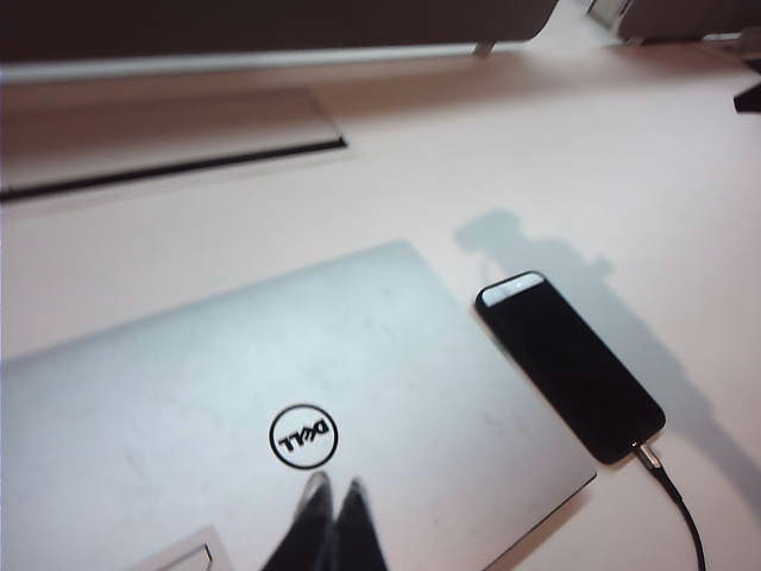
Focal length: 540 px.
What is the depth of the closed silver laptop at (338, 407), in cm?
32.7
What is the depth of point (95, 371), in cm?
30.5
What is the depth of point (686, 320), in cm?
51.7
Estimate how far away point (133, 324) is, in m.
0.331
